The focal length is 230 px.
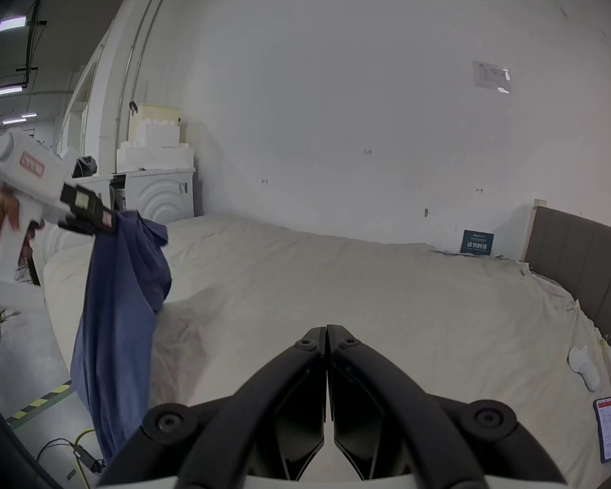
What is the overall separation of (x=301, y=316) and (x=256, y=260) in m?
0.355

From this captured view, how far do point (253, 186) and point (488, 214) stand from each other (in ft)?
4.625

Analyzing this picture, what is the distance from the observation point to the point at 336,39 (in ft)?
3.089

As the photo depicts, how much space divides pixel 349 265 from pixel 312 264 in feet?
0.432

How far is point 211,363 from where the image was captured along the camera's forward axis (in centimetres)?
36.2

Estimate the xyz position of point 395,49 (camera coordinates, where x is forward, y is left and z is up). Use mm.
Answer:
(834, -452, 1047)

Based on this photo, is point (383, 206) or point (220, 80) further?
point (220, 80)

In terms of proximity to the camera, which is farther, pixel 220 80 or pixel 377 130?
pixel 220 80

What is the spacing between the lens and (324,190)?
4.053ft

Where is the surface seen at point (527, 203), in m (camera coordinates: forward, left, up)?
(0.758, -1.133, 0.191)

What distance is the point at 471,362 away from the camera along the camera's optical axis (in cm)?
32.4

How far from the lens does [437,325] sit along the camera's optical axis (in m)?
0.449

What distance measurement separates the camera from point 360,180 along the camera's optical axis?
3.726 feet

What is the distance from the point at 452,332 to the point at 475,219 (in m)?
0.799

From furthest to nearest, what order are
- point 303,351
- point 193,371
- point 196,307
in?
point 196,307 > point 193,371 > point 303,351

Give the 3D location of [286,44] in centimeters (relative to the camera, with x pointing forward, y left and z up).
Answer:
(107.1, 16.5, 127.1)

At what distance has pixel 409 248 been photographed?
1.008 m

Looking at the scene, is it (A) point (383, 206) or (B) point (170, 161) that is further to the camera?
(B) point (170, 161)

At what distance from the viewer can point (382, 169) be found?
3.511 feet

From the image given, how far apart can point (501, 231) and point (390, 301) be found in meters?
0.862

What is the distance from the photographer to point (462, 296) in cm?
55.1

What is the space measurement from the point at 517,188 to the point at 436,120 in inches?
21.84

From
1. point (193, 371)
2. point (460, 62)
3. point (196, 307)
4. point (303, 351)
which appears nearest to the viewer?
point (303, 351)
